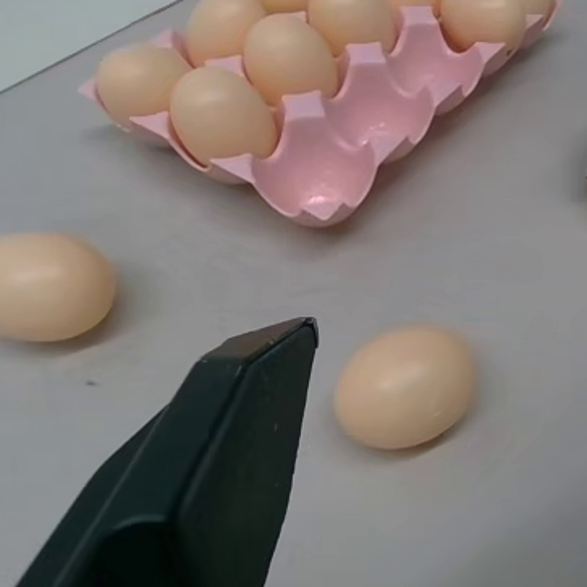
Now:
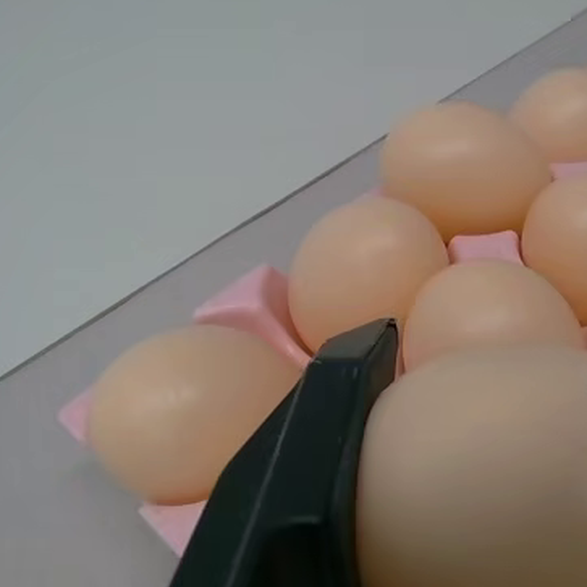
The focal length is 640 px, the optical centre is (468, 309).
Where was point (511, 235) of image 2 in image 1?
[304, 12]
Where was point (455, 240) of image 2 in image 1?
[273, 16]
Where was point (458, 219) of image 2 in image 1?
[275, 3]
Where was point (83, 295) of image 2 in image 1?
[59, 60]
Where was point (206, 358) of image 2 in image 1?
[150, 58]
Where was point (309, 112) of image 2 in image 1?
out of view
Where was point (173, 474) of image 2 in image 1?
[142, 101]
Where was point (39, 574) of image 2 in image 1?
[76, 172]
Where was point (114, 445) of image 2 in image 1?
[113, 91]
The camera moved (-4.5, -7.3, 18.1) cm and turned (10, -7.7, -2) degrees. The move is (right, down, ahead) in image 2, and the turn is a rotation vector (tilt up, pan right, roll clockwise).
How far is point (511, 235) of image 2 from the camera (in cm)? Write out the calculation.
In image 1: (304, 12)
Lens distortion: small
Corrected for the turn = (304, 12) rotated by (-10, 7.7, 2) degrees = (408, 140)
Parallax in x = 408 - 511 = -103 px
Pixels from centre = 408 - 468 = -60 px
Depth = (focal length × move right - pixels from centre × move ahead) / parallax = (640 × (-4.5) - (-60) × 18.1) / (-103) = (-2880 - (-1086)) / (-103) = -1794 / (-103) = 17.4 cm
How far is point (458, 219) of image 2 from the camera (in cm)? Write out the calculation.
In image 1: (275, 3)
Lens distortion: small
Corrected for the turn = (275, 3) rotated by (-10, 7.7, 2) degrees = (383, 133)
Parallax in y = 133 - 219 = -86 px
Pixels from centre = 133 - 309 = -176 px
Depth = (focal length × move down - pixels from centre × move ahead) / parallax = (640 × (-7.3) - (-176) × 18.1) / (-86) = (-4672 - (-3185.6)) / (-86) = -1486.4 / (-86) = 17.3 cm
